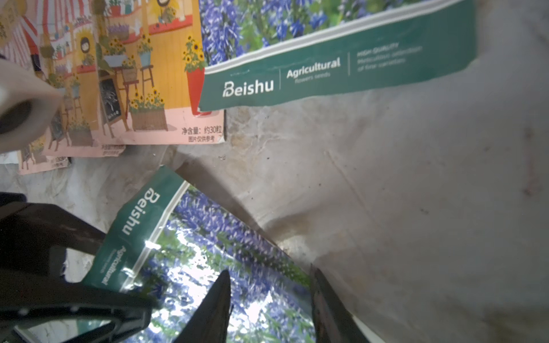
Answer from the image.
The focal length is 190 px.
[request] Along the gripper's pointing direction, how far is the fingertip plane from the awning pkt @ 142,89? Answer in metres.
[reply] 0.074 metres.
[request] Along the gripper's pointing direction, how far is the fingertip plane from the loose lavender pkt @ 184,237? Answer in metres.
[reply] 0.017 metres.
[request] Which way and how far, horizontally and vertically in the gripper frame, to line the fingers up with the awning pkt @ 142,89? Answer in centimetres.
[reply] Left 8.6 centimetres and up 7.6 centimetres.
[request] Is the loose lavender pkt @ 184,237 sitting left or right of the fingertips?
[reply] Left.
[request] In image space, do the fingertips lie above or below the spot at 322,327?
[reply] Above.
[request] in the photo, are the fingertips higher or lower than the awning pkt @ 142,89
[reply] Lower.
